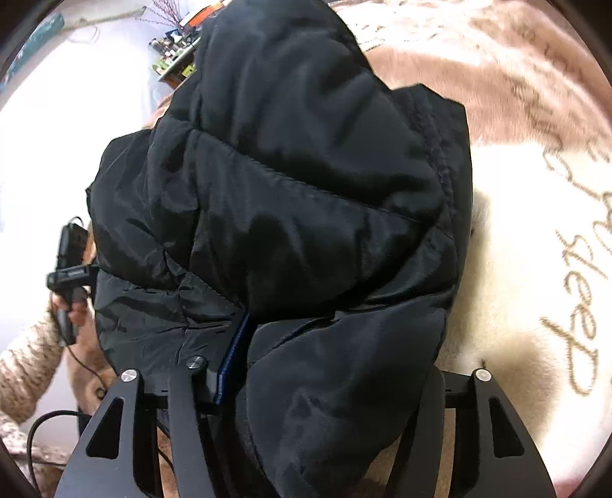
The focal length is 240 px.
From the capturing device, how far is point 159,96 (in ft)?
4.66

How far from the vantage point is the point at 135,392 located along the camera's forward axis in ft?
0.18

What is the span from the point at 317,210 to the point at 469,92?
19.6 cm

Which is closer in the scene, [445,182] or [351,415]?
[351,415]

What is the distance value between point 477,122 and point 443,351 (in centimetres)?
17.2

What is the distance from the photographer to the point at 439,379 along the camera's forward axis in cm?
6.2

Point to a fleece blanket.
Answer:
(536, 268)

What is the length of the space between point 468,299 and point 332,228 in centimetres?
9.6

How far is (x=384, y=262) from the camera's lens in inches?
2.97

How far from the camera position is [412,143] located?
0.07m

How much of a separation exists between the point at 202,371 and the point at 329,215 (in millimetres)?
72

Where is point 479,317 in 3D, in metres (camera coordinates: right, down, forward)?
(0.098, 0.033, 0.102)

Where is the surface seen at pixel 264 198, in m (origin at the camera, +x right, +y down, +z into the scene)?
(-0.014, -0.022, 0.084)

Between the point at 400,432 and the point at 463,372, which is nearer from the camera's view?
the point at 400,432

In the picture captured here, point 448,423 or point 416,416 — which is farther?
point 448,423

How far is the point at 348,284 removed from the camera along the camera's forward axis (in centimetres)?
8.1

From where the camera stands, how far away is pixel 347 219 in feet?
0.25

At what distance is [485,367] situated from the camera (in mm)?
90
